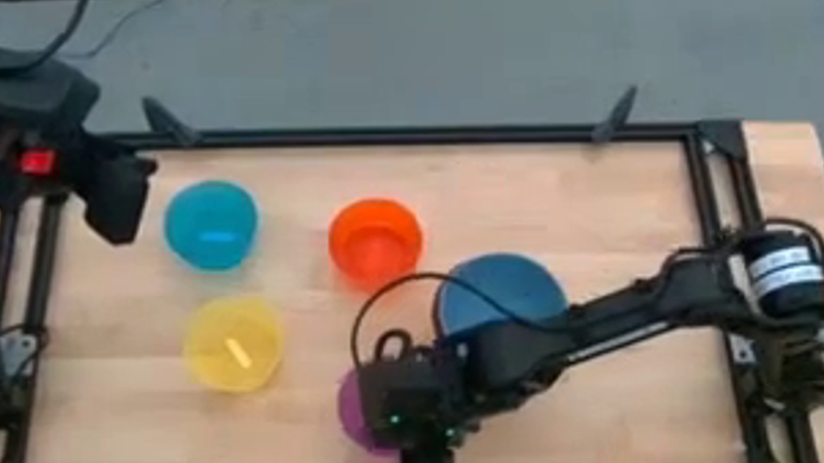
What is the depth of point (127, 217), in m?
0.679
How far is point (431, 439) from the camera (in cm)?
89.9
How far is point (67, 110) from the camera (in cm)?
67.0
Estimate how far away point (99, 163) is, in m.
0.695
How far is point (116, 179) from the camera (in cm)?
67.0
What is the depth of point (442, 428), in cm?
87.4
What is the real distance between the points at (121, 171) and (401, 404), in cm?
32.5
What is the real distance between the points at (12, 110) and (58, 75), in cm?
9.8
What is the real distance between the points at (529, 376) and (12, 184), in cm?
44.9
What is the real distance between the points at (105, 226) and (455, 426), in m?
0.393
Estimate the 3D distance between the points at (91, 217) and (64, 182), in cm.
4.0
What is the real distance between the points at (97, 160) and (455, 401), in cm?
37.6
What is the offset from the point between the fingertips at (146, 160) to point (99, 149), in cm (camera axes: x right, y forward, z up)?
-3.5, -2.3, 0.7
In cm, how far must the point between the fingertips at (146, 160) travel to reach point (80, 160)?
9.0
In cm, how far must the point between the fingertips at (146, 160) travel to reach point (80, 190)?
9.2
